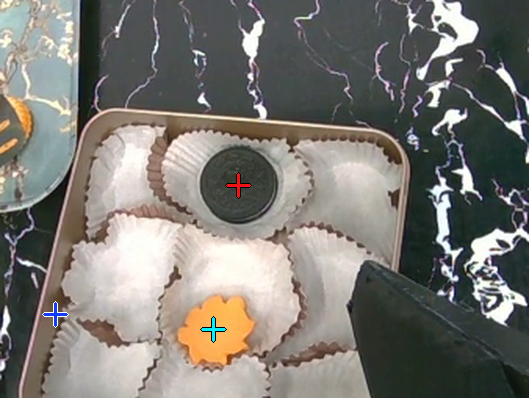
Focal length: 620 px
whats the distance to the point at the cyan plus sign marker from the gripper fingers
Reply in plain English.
The fingertips are 0.201 m from the point at the cyan plus sign marker.
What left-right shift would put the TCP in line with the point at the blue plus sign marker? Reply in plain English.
0.069 m left, more or less.
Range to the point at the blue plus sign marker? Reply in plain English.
Looks like 0.357 m.
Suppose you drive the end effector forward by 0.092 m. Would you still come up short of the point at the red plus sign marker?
yes
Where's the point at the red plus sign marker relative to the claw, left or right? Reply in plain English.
Right, as far as I can tell.
